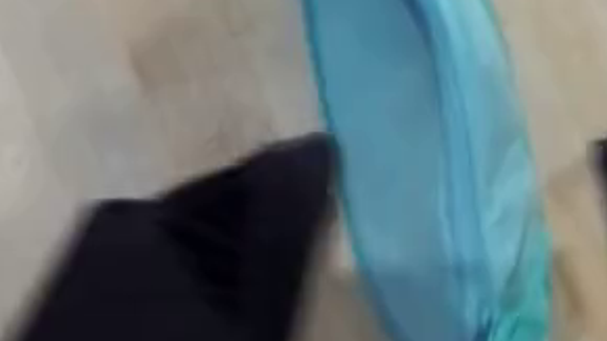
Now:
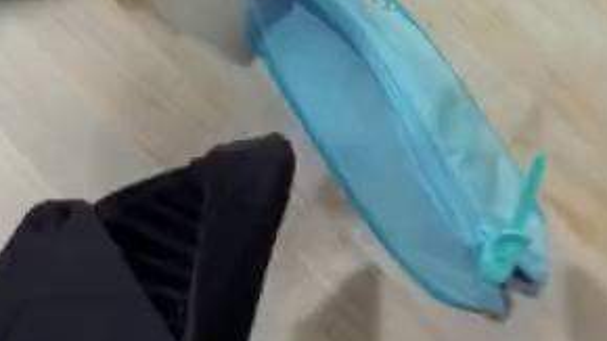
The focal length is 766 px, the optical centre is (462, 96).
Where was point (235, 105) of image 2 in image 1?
[246, 27]
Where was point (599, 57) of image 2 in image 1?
out of view
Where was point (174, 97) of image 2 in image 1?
out of view
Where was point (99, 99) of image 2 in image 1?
out of view
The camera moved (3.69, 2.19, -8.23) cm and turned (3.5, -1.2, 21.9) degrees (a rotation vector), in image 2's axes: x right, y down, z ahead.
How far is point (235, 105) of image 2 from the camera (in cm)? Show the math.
Same point in image 1: (246, 27)
Lens distortion: small
With the camera's turn undone = (246, 27) rotated by (-3.5, 1.2, -21.9) degrees = (262, 155)
Parallax in y = 155 - 105 = 50 px
Pixels from centre = 155 - 96 = 59 px
Depth = (focal length × move down - pixels from centre × move ahead) / parallax = (766 × 2.19 - 59 × (-8.23)) / 50 = (1677.54 - (-485.57)) / 50 = 2163.11 / 50 = 43.3 cm
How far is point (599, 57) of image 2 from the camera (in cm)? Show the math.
Same point in image 1: out of view, so can't triangulate
Estimated depth ≈ 47.8 cm
